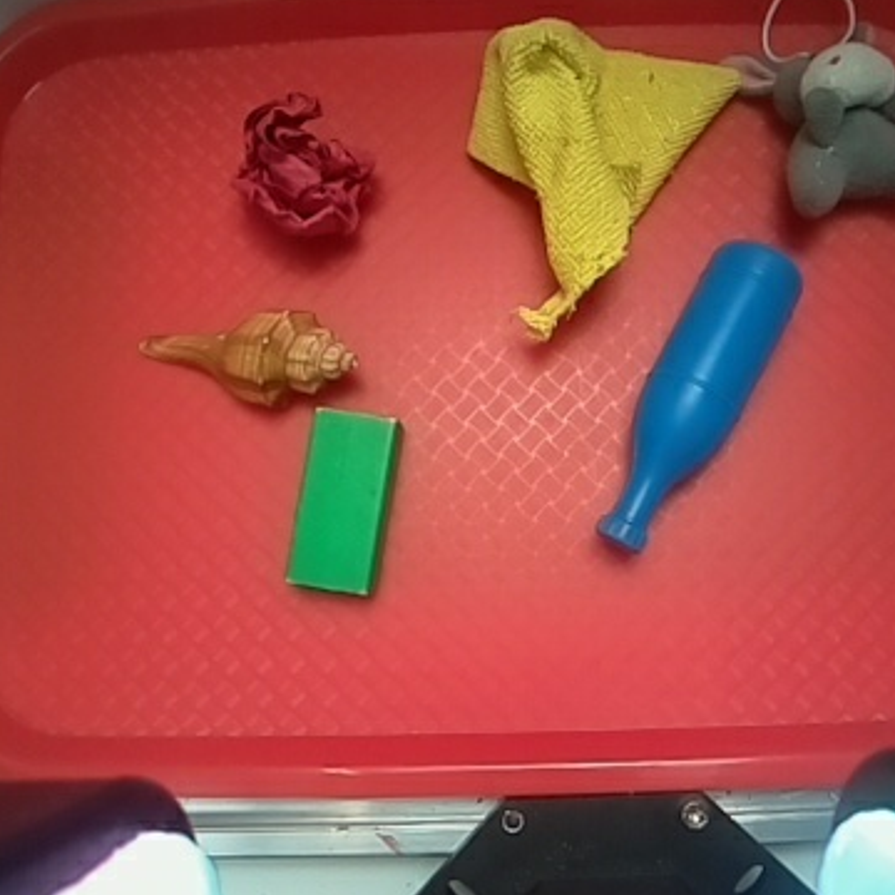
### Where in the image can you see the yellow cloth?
(x=587, y=145)

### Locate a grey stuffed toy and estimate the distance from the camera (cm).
(x=844, y=130), 27.4 cm

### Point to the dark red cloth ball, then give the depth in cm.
(x=299, y=167), 27.2 cm

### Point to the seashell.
(x=267, y=359)

